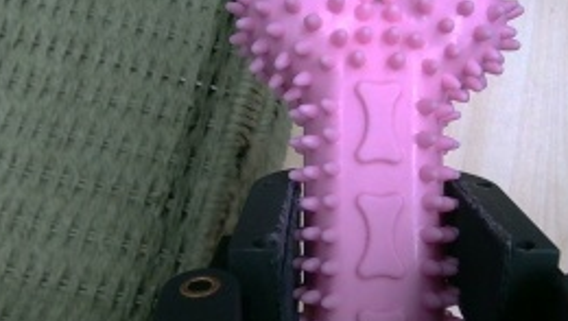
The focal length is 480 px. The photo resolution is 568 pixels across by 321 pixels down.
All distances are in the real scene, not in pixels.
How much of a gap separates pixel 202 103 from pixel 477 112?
16.6 centimetres

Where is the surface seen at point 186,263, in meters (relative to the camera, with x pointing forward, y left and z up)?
(0.274, 0.054, -0.059)

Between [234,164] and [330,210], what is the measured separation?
0.097 meters

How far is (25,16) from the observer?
0.305m

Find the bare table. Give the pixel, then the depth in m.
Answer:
(566,81), 0.280 m

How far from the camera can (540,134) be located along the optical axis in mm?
276

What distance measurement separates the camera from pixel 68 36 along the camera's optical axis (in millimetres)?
301

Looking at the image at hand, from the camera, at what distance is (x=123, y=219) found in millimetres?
279

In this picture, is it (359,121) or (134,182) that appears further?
(134,182)

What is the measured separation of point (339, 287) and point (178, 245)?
0.706 ft

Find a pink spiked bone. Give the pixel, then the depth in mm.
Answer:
[379,212], 74 mm

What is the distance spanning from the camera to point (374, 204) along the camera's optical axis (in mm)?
75

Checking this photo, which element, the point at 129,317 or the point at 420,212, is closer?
the point at 420,212

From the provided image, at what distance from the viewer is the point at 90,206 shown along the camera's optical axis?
282 millimetres

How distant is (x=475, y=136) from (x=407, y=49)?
22.1 cm

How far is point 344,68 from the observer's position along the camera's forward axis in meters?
0.078

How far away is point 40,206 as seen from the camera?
0.284 m

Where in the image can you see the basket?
(29, 136)

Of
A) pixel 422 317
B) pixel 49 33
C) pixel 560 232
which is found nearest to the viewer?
pixel 422 317

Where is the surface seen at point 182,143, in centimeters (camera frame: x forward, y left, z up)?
(28.4, 5.8, 1.0)
